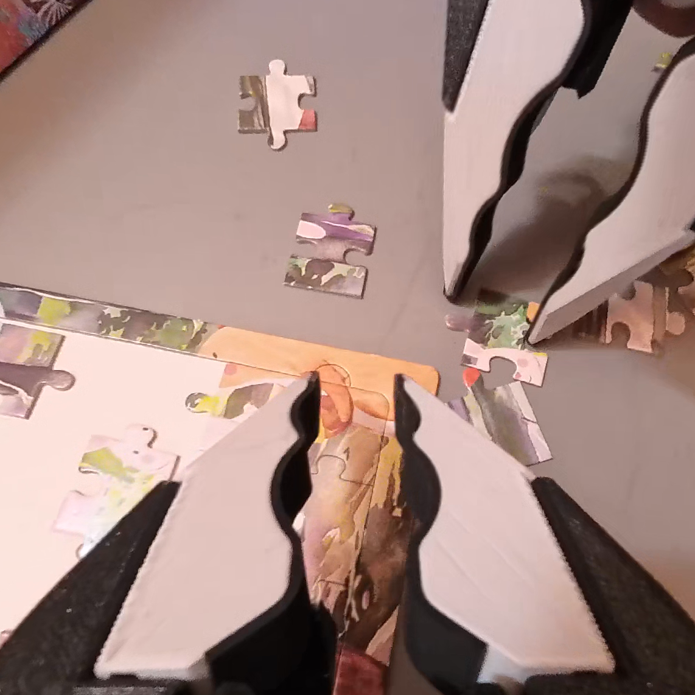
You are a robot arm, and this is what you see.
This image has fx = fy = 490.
**Let me check the distance from pixel (67, 64) to pixel (223, 220). Report lengths in centimeters. Roughly is fine.**
approx 11 centimeters

**Does the camera see pixel (192, 363) from a shorter distance than pixel (67, 64)? True or false?**
True

**camera to pixel (223, 220) longer than camera to pixel (8, 504)? True or false?**
True

